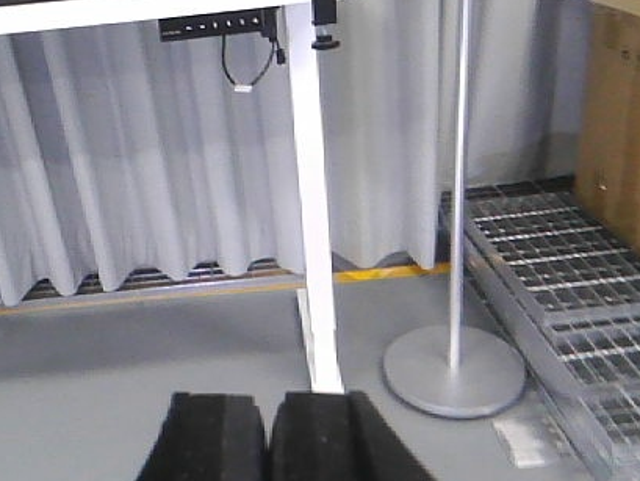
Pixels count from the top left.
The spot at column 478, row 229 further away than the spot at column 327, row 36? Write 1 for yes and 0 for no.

1

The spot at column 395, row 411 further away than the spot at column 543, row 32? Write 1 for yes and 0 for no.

0

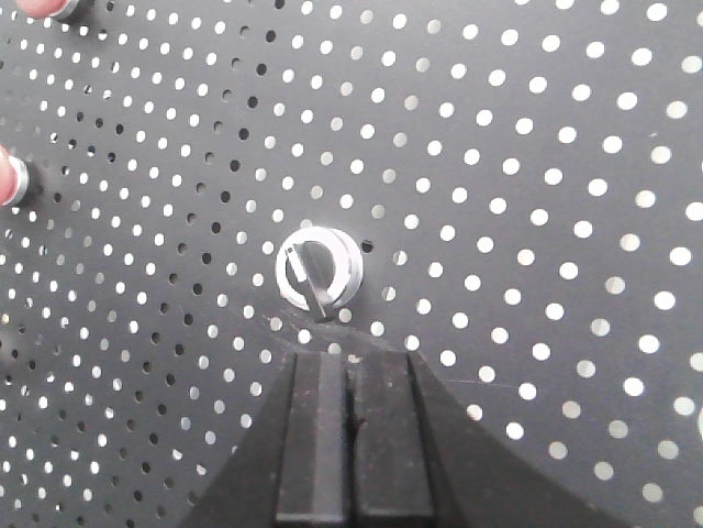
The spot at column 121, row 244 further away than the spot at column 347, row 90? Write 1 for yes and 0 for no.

1

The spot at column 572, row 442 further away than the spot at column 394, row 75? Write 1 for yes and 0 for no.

0

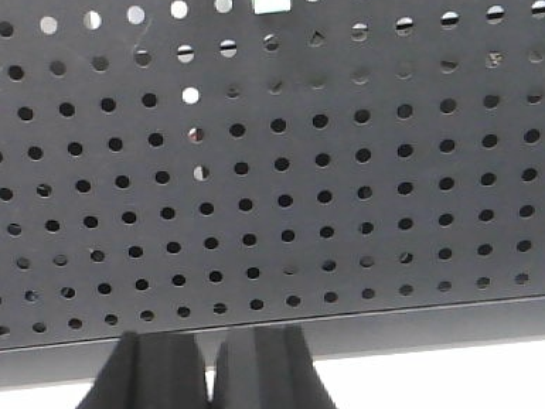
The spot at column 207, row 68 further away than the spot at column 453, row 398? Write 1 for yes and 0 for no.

0

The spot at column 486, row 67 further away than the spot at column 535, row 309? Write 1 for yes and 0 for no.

0

